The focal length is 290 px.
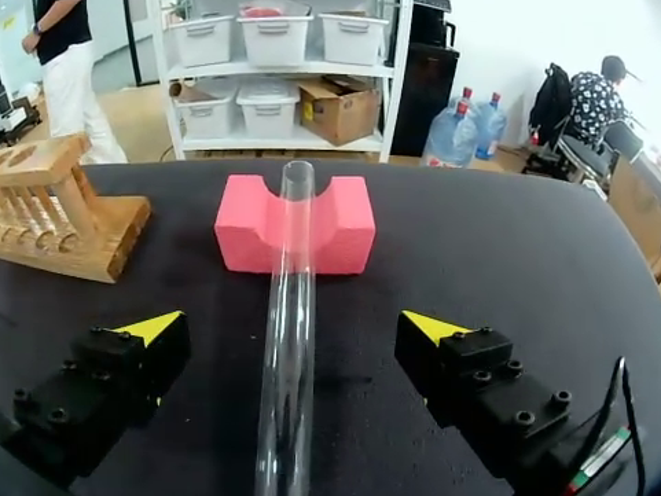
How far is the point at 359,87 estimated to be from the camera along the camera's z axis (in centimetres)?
129.5

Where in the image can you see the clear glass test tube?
(289, 360)

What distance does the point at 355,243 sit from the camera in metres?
0.148

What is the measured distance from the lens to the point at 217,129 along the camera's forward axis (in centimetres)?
132.0

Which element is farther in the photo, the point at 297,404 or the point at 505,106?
the point at 505,106

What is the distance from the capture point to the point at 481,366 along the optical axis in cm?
7.4

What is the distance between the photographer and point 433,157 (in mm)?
1409

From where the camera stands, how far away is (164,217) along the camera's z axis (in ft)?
0.593

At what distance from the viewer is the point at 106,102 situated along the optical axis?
218.9 centimetres

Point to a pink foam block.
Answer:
(246,230)

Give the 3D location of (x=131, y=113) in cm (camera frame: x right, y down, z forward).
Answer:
(-179.4, -118.6, 196.5)

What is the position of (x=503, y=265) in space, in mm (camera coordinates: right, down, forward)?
(124, 16, 181)

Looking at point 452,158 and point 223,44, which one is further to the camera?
point 452,158

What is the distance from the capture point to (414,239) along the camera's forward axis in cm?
19.1

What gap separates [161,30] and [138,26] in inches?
86.12

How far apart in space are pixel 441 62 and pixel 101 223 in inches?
63.84

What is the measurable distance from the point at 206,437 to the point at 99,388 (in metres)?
0.066

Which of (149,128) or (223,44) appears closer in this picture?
(223,44)

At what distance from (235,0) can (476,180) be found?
1.697 metres
